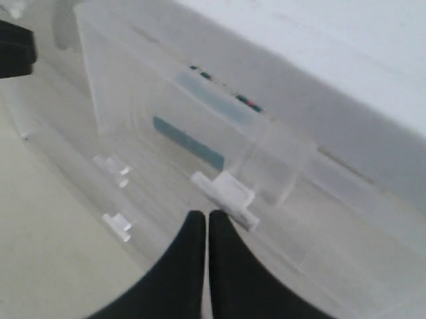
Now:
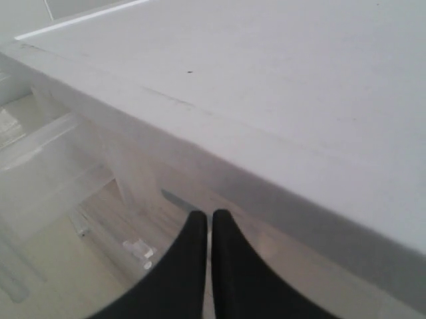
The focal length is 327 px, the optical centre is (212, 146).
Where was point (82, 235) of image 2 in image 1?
[25, 139]
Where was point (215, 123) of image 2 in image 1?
[288, 35]
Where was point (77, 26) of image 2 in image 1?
out of view
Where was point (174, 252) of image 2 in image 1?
on the gripper
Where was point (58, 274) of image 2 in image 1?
out of view
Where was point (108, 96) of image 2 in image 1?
out of view
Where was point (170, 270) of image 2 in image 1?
on the gripper
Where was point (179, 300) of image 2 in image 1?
on the gripper
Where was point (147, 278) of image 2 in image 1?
on the gripper
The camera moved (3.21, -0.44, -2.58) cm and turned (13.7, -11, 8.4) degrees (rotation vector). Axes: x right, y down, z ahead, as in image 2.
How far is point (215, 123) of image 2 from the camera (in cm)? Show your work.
Same point in image 1: (288, 35)
Lens distortion: small
With the camera's turn undone = (288, 35) rotated by (-13.7, 11, -8.4) degrees = (340, 99)
Shift in x = 340 − 215 = 125 px
Pixels from centre = 340 − 212 = 128 px
Depth = (focal length × move right − pixels from centre × move ahead) ÷ shift = (327 × 3.21 − 128 × (-2.58)) ÷ 125 = (1049.67 − (-330.24)) ÷ 125 = 1379.91 ÷ 125 = 11.0 cm
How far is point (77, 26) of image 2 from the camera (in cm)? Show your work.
Same point in image 1: out of view, so can't triangulate
Estimated depth ≈ 28.0 cm
